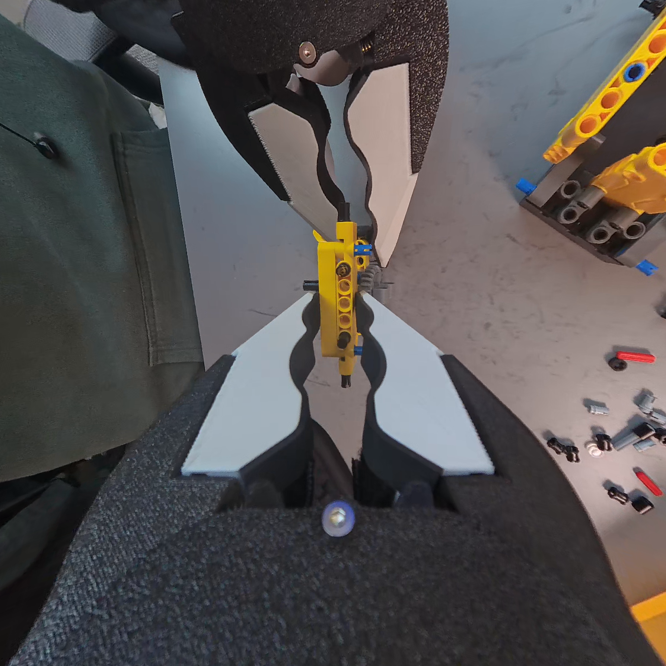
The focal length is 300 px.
The distance from the camera to the point at 451,0 is 0.15 metres.
Between the point at 625,506 and the point at 260,95, the more distant from the lens is the point at 625,506.
The real-world distance between the point at 451,0 and the point at 260,95 is approximately 0.13 metres.
The depth of the point at 99,285 minus the depth of the point at 238,389 comes out to 0.17 metres.
The camera sees the point at 288,233 at a depth of 0.23 metres.
The point at 424,226 sits 0.19 metres from the camera.
The vector from the point at 288,233 to the point at 238,389 has a length of 0.18 metres.
The vector from the point at 625,506 to the point at 99,285 has a length of 0.42 metres.
